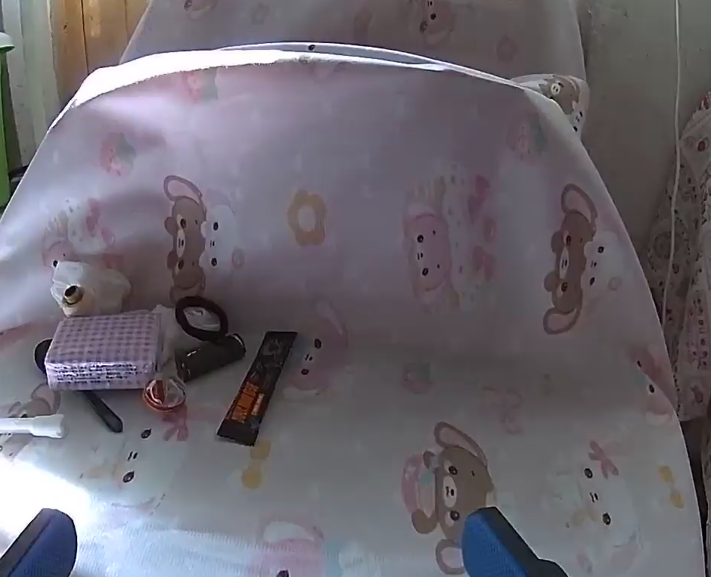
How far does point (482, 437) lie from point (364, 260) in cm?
13.3

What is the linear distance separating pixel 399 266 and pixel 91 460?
221mm

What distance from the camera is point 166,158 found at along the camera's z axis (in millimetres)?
294

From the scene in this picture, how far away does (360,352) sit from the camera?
32.2 centimetres

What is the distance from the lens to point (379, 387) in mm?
298

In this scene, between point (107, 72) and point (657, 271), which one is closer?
point (107, 72)

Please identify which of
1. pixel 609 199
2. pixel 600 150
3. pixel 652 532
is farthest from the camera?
pixel 600 150

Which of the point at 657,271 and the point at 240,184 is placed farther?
the point at 657,271

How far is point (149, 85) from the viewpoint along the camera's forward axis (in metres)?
0.27

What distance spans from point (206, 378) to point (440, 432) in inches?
6.08

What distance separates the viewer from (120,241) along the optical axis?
1.015 feet

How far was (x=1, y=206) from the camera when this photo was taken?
21.40 inches

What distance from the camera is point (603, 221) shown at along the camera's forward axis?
10.97 inches

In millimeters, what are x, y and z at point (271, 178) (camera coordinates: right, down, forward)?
(-51, -71, 289)

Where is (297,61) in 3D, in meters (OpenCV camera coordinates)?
(-0.028, -0.139, 0.257)

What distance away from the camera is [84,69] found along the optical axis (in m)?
0.68

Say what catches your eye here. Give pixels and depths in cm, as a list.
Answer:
- pink bear-print cloth table [347,472]: 23.3 cm

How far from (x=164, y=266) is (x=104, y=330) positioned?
0.07 m
